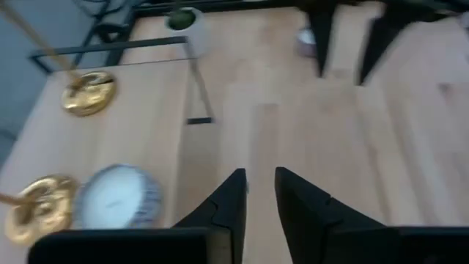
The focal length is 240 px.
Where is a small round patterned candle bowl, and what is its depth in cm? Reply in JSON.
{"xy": [118, 201], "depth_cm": 18.5}
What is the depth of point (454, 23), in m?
0.47
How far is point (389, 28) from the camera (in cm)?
21.7
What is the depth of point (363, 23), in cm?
50.3
